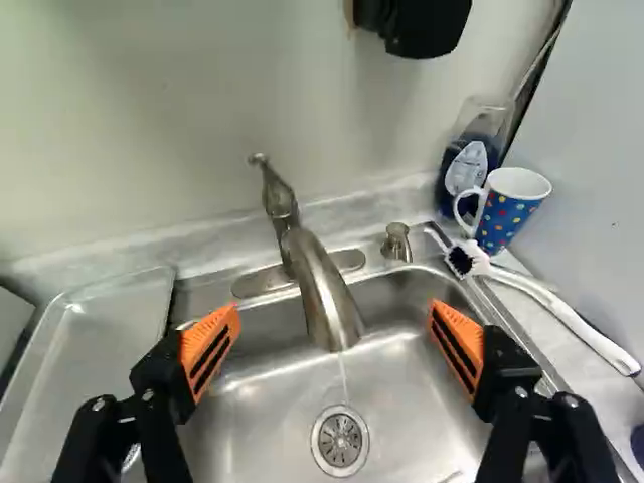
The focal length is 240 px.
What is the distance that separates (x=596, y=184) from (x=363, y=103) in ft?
1.132

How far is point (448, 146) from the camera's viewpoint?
433 mm

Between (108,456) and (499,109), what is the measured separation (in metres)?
0.522

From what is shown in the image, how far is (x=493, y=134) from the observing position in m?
0.379

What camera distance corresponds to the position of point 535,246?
1.382 feet

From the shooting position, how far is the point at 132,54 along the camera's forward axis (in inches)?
10.79

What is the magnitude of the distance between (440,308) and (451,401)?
1.453 ft

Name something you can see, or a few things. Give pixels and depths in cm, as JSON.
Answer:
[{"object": "spotted mug", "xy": [508, 217], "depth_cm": 38.3}, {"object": "tray", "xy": [100, 341], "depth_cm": 39.7}, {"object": "sink", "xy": [247, 432], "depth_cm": 48.0}, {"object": "curved faucet", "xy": [327, 292], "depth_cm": 20.8}, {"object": "white-handled brush", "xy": [561, 305], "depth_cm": 36.3}, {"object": "soap bottle", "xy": [467, 162], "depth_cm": 41.5}]

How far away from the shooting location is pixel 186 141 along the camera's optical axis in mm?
356

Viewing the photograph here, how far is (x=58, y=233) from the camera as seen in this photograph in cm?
40.1

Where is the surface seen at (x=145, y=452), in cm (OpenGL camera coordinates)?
(-6.6, -7.1, -8.3)

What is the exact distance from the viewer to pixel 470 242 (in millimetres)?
422

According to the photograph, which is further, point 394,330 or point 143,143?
point 394,330

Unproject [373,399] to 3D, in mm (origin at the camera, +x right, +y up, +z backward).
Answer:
(89, -315, -505)

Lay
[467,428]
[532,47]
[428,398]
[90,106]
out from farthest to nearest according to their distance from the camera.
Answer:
[428,398]
[467,428]
[532,47]
[90,106]

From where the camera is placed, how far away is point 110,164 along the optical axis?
0.350m

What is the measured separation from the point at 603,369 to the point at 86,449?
530 mm

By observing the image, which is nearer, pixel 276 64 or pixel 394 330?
pixel 276 64
